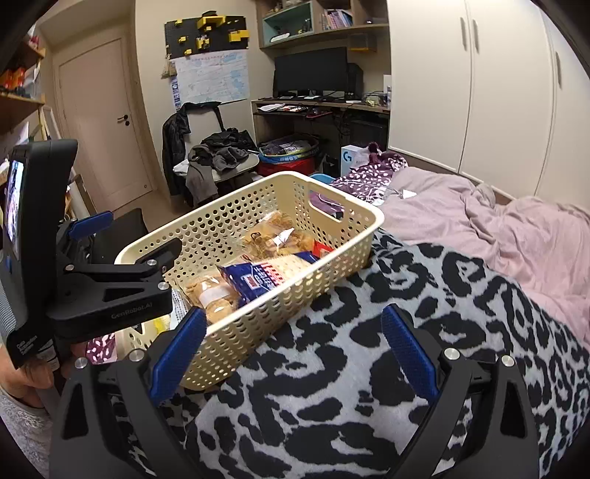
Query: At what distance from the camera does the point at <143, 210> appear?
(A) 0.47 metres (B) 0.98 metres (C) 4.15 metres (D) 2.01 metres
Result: (D) 2.01 metres
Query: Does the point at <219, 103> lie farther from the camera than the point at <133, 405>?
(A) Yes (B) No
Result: (A) Yes
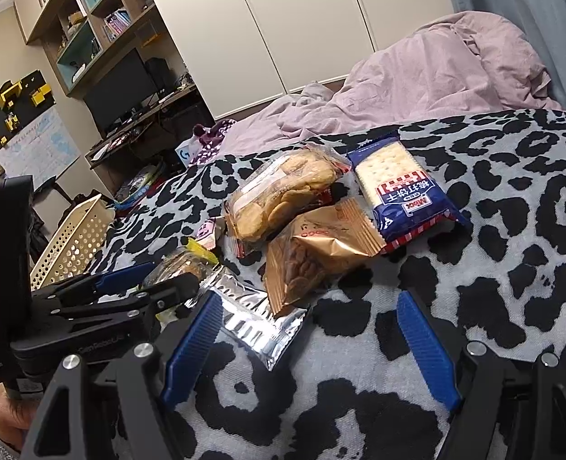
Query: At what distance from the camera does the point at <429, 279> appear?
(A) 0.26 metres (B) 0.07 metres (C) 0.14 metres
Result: (C) 0.14 metres
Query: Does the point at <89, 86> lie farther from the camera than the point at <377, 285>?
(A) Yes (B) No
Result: (A) Yes
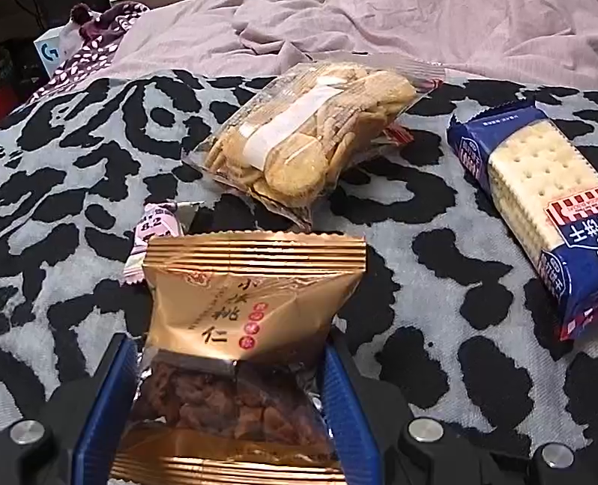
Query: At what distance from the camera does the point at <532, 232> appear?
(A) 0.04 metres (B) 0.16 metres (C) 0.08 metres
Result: (B) 0.16 metres
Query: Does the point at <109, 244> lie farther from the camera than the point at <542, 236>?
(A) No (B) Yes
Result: (B) Yes
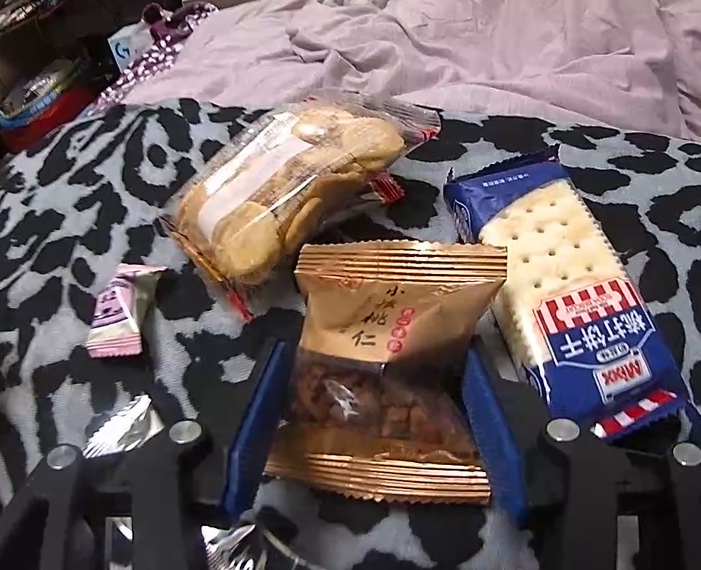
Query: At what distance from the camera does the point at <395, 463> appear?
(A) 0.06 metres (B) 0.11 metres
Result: (B) 0.11 metres
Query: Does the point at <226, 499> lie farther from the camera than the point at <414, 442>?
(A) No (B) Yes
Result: (A) No
